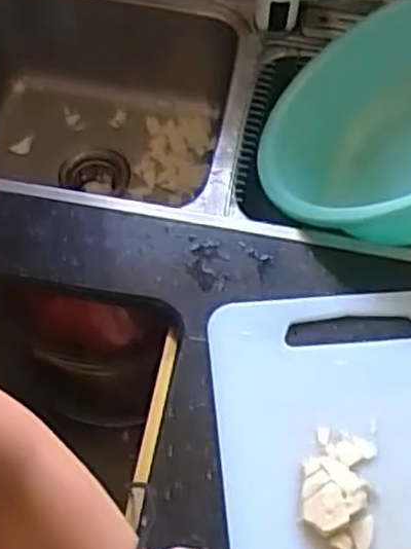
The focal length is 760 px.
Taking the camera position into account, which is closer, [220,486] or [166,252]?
[220,486]

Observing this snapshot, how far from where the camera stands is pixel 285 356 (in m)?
0.77

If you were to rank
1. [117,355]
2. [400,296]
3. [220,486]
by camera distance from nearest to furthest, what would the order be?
[220,486], [400,296], [117,355]

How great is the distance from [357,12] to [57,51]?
45.8 centimetres

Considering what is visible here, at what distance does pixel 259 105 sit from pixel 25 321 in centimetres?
48.1

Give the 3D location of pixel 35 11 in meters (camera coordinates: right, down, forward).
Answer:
(-0.257, -0.397, 1.127)

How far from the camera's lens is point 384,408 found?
0.73m

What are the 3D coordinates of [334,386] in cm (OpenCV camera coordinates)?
(12.5, 10.8, 74.5)

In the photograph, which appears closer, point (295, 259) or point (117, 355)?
point (295, 259)

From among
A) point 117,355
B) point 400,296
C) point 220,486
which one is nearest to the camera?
point 220,486

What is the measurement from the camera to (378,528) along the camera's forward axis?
0.69 m

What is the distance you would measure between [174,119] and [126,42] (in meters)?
0.15

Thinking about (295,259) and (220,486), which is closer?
(220,486)

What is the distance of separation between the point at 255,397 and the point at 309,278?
150 mm

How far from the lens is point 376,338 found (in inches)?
30.92

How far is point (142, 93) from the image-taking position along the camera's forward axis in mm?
1196

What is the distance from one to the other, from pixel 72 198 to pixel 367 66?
0.44 m

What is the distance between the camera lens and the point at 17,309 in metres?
1.14

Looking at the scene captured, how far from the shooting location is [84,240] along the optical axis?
832 millimetres

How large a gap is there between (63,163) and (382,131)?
497mm

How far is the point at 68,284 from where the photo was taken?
81.8 centimetres

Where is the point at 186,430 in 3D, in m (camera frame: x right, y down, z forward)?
(-0.019, 0.149, 0.734)

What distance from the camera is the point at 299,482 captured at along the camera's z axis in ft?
2.28
